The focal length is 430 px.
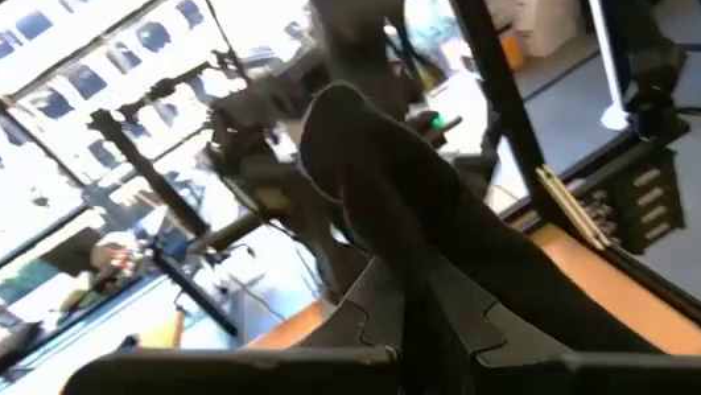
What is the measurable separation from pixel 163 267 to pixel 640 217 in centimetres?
194.9

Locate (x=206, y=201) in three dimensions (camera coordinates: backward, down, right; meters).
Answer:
(-1.287, 0.012, -0.431)

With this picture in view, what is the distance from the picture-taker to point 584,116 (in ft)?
7.023

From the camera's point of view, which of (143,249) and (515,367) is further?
(143,249)

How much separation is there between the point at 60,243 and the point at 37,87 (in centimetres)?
160.0

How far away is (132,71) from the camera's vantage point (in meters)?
3.018

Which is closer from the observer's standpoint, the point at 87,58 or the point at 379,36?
the point at 379,36

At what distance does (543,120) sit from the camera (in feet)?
7.519

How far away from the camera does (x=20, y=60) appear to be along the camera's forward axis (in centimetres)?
277.9

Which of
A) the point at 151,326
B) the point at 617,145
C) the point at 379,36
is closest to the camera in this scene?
the point at 379,36

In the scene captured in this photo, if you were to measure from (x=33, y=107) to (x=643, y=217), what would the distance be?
137.42 inches

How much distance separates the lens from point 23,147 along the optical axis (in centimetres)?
293.5

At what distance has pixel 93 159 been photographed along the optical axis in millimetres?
3092

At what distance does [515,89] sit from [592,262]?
11.30 inches

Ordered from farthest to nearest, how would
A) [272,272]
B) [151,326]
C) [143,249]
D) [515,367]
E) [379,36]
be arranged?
[272,272], [143,249], [151,326], [379,36], [515,367]

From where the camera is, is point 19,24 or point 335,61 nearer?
point 335,61

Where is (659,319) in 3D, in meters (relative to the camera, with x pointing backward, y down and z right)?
(-0.528, 0.153, 0.390)

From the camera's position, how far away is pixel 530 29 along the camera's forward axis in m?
2.777

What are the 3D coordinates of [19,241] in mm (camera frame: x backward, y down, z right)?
(-3096, 314, -2393)

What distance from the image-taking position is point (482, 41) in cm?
58.9

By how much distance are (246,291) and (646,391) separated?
8.463ft

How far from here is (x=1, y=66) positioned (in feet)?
9.057

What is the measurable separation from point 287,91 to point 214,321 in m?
2.135
